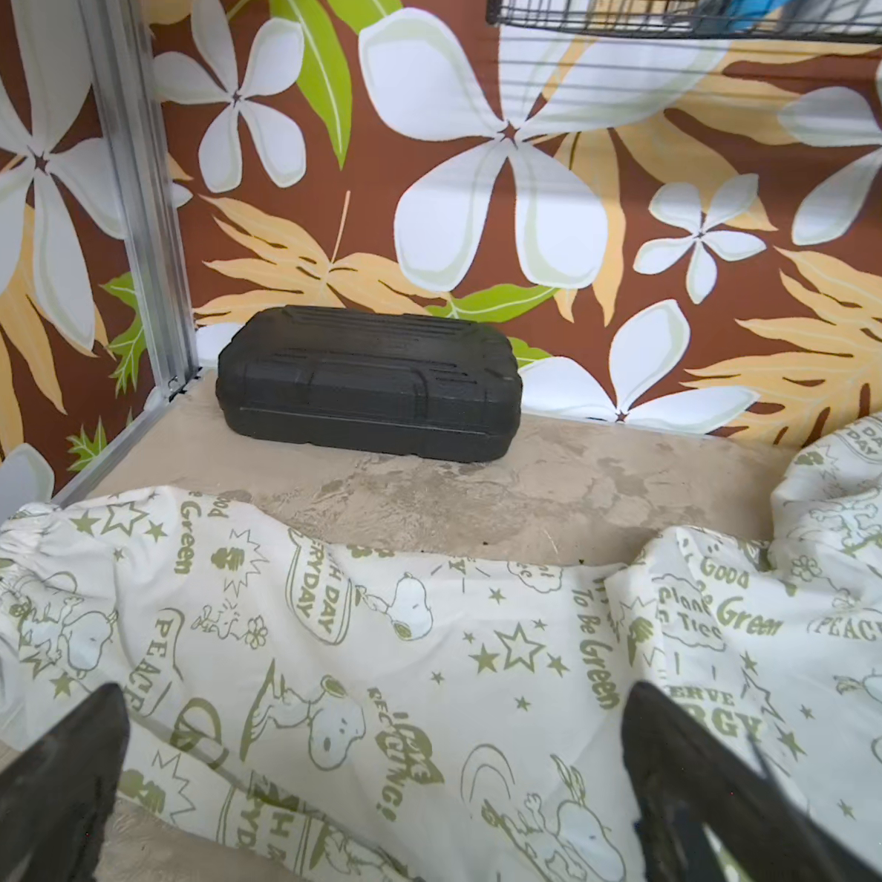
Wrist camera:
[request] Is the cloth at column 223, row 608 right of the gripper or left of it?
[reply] left
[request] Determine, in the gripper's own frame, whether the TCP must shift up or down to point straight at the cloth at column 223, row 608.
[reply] down
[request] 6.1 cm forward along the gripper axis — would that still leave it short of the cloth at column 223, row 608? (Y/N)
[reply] Y
